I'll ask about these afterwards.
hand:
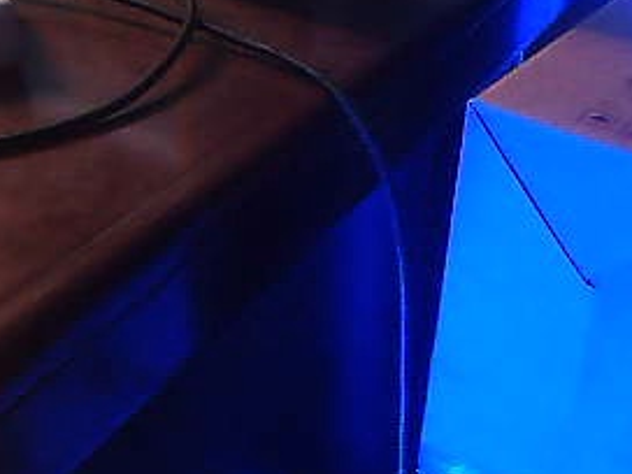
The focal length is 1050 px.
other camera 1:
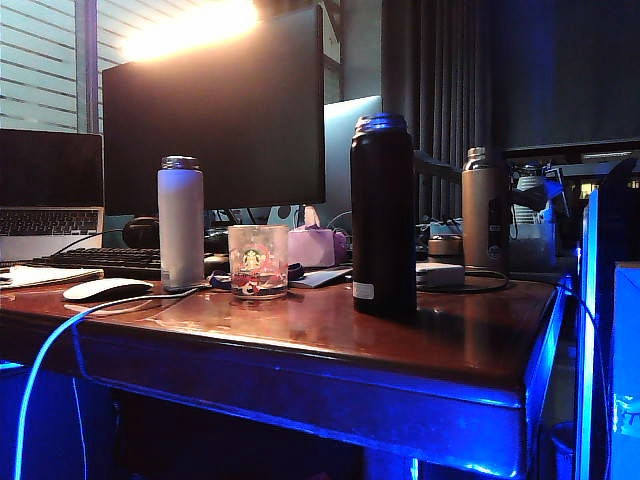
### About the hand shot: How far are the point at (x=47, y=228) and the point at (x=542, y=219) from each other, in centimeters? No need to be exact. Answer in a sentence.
That's roughly 16 cm.

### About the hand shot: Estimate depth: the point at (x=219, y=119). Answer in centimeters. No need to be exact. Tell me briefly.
41 cm, roughly.

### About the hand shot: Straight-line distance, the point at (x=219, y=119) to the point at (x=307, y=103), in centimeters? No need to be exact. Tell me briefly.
roughly 4 cm

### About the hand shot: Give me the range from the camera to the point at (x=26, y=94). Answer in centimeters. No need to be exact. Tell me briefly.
About 42 cm from the camera.

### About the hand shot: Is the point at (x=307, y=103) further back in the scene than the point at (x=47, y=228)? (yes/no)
Yes

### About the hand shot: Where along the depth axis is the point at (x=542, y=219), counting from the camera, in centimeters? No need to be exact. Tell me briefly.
Estimated at 37 cm.

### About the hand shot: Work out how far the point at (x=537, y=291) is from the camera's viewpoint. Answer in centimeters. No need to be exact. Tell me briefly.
38 cm or so.

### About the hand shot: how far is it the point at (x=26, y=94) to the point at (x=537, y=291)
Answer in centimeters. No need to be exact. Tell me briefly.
Around 21 cm.

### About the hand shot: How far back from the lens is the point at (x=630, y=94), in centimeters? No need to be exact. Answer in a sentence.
I'd say 37 cm.

